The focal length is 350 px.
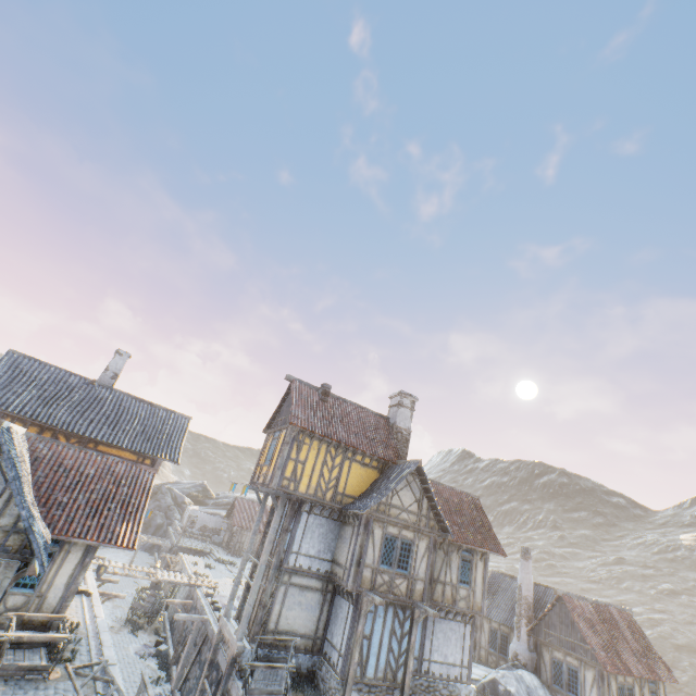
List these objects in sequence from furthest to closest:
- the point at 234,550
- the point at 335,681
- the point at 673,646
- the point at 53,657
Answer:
the point at 673,646, the point at 234,550, the point at 335,681, the point at 53,657

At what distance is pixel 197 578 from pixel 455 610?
60.8 feet

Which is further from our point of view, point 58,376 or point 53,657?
point 58,376

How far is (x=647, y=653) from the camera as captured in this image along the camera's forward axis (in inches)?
859

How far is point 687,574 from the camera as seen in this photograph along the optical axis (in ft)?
213

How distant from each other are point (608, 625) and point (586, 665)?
11.6ft

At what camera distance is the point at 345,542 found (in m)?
16.6

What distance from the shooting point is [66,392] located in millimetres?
19250

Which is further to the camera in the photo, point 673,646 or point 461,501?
point 673,646

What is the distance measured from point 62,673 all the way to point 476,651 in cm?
2662

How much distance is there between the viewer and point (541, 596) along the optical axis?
2503 centimetres

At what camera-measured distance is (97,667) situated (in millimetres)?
11898

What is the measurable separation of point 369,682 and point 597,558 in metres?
88.5

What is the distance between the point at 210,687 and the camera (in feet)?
50.0

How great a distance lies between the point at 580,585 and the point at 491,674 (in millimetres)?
62247

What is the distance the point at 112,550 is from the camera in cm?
4166

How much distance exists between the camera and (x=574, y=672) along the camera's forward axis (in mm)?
20016

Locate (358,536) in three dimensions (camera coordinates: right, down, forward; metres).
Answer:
(0.47, 8.57, 15.81)

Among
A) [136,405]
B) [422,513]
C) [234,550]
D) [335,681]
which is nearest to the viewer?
[335,681]

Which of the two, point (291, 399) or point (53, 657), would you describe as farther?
point (291, 399)

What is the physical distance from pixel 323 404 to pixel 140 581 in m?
30.1

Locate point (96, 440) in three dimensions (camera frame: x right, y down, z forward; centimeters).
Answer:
(-1349, 498, 1864)

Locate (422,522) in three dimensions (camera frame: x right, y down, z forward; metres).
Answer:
(3.66, 8.57, 17.09)
